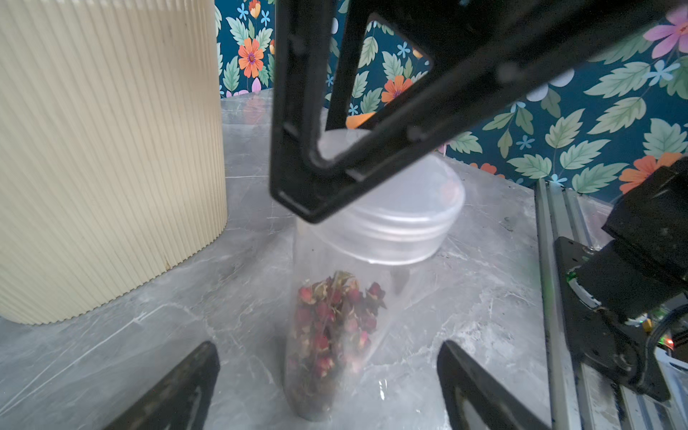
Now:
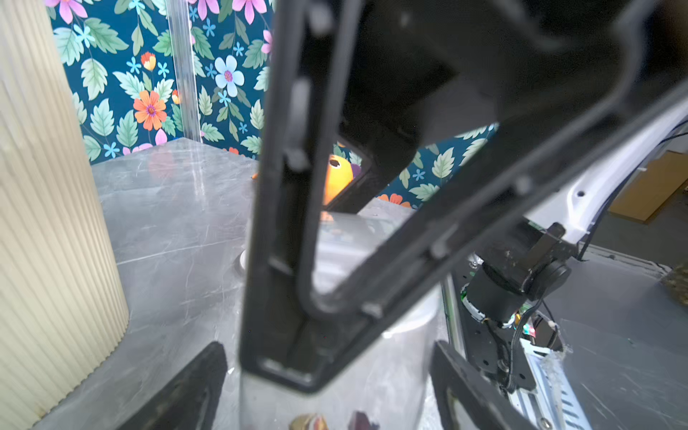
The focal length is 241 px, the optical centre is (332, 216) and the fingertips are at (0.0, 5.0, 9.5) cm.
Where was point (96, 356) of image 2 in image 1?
[205, 239]
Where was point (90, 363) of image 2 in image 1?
[200, 242]
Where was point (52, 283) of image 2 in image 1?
[186, 159]
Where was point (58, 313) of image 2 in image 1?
[187, 187]
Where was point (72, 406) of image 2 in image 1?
[186, 270]
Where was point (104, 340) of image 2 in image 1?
[211, 228]
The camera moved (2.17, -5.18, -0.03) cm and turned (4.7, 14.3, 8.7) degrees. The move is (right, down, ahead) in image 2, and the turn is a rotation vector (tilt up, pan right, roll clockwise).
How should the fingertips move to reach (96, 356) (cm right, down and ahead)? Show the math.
In image 1: (205, 239)
Lens distortion: small, but non-square pixels can throw off triangulation
Depth by eye ≈ 21.9 cm
Right of the camera ≈ -21.6 cm
Down from the camera ≈ 12.0 cm
From the fingertips = (right, down, depth) - fingertips = (-21.6, 12.0, 21.9) - (0.0, 5.0, 9.5) = (-21.6, 7.0, 12.4) cm
Between the fingers? no
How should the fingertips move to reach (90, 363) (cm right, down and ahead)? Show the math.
In image 1: (200, 242)
Lens distortion: small, but non-square pixels can throw off triangulation
Depth by eye ≈ 21.5 cm
Right of the camera ≈ -21.7 cm
Down from the camera ≈ 12.3 cm
From the fingertips = (right, down, depth) - fingertips = (-21.7, 12.3, 21.5) - (0.0, 5.0, 9.5) = (-21.7, 7.3, 12.0) cm
Between the fingers? no
